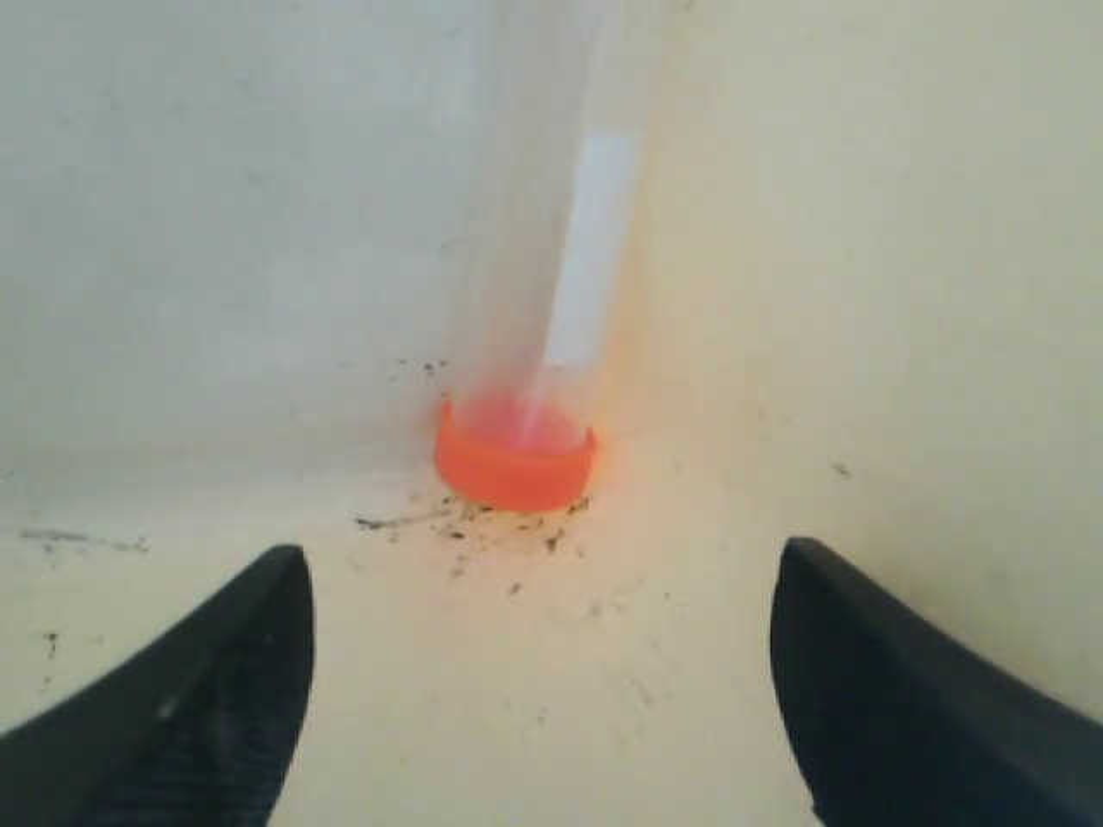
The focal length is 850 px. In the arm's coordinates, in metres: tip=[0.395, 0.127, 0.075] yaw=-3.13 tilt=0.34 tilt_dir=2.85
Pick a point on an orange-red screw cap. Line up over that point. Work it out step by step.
Orange-red screw cap: at (510, 457)
Where the gripper would land: (432, 376)
Error right in the picture: about 0.017 m
Error up in the picture: about -0.022 m
Picture right, in the arm's axes = (cos(yaw), sin(yaw)) = (cos(-3.13), sin(-3.13)) = (-1.000, -0.012)
Picture up, in the arm's axes = (-sin(yaw), cos(yaw)) = (0.012, -1.000)
Move = error right * picture right + error up * picture up = 0.017 * (-1.000, -0.012) + (-0.022) * (0.012, -1.000) = (-0.017, 0.022) m
Target = tip + move = (0.395, 0.127) + (-0.017, 0.022) = (0.378, 0.149) m
Length of the move = sqrt((-0.017)^2 + 0.022^2) = 0.028 m
Lined up already (within 0.02 m)? 0.028 >= 0.02, so no
